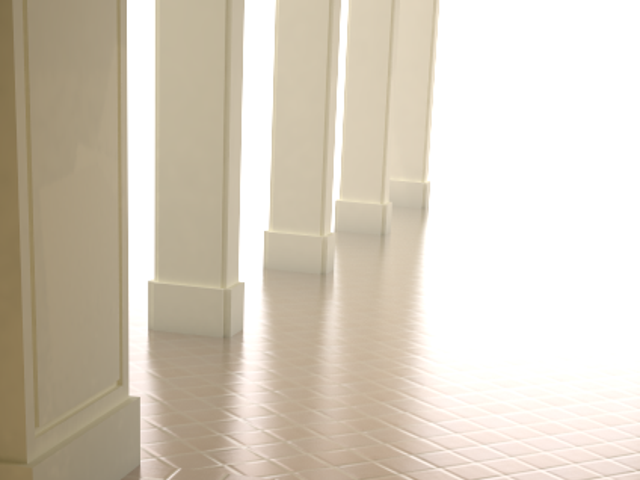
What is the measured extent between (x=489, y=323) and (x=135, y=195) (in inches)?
396

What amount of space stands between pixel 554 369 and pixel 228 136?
3.38m

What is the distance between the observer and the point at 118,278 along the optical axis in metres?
7.75

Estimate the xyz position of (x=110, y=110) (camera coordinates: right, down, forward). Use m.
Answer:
(-1.10, -0.66, 7.54)

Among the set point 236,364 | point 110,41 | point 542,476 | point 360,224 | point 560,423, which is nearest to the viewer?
point 110,41

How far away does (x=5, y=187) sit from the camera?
21.3 ft

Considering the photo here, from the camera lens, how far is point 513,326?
13.1 metres

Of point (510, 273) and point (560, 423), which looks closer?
point (560, 423)

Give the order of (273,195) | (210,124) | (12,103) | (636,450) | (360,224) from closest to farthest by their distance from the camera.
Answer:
(12,103) < (636,450) < (210,124) < (273,195) < (360,224)

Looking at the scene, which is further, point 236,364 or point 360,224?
point 360,224

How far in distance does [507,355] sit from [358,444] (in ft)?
11.0

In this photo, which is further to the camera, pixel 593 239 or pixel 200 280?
pixel 593 239

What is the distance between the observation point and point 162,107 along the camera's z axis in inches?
461

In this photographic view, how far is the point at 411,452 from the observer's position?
8.61m

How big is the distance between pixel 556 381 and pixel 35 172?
553cm

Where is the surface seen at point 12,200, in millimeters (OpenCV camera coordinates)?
(-1411, -160, 6483)

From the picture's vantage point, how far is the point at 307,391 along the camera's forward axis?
10.1 metres

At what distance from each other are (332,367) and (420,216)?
11.0m

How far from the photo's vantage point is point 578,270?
55.9ft

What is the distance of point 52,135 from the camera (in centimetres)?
681

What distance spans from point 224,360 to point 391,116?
8909 mm

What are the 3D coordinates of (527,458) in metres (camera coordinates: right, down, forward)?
(1.36, 1.42, 8.60)

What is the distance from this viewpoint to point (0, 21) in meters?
6.39
